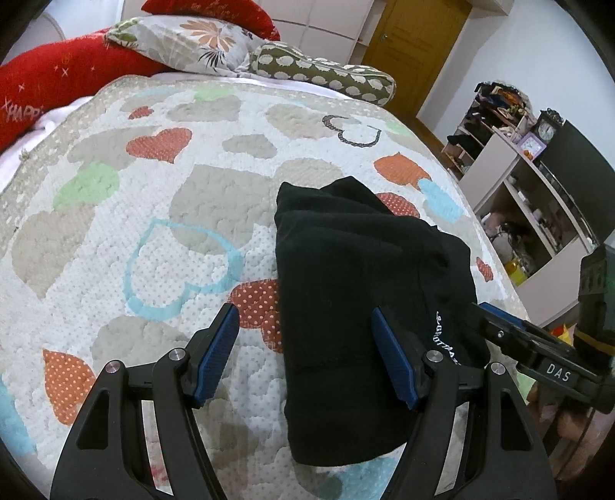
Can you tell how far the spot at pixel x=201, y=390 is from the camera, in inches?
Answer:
2.5 in
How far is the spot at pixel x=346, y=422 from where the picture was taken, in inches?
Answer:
3.6 in
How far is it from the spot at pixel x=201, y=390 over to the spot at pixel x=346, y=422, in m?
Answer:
0.072 m
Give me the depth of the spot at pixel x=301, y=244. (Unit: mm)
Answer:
145 mm
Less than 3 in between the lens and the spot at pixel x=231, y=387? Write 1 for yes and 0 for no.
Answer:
0
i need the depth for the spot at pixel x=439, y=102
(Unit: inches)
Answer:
85.9 in
